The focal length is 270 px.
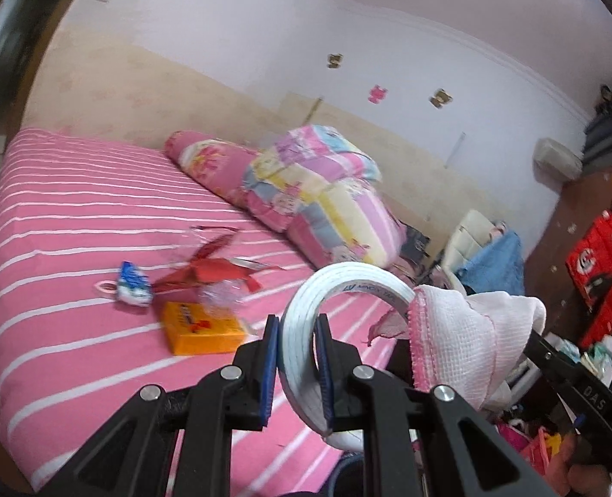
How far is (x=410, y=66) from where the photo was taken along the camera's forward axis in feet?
5.57

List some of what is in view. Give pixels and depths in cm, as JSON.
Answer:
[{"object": "flat orange cardboard box", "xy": [200, 328], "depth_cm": 32.8}, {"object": "small blue-and-white packet", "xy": [133, 286], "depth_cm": 32.5}, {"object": "crumpled red plastic wrapper", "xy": [208, 272], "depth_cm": 28.7}]

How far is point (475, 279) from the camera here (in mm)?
1138

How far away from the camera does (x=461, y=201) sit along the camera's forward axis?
5.448ft

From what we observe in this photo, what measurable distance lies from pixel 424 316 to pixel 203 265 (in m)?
0.24

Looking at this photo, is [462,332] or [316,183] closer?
[462,332]

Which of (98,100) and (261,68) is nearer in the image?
(98,100)

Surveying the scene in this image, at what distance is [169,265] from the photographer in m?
0.47

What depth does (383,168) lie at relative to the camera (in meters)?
1.90

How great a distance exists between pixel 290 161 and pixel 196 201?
351 millimetres

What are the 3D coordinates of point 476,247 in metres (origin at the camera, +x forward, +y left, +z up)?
(1.220, -0.921, 0.011)

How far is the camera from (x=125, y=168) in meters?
0.78

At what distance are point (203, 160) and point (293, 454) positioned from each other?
1.09m

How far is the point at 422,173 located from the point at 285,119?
131.3 cm

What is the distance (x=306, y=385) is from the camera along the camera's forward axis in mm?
98

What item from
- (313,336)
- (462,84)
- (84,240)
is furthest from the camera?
(462,84)

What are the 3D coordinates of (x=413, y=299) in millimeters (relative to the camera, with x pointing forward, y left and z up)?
(146, -63, -30)

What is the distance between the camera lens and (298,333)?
0.11 metres
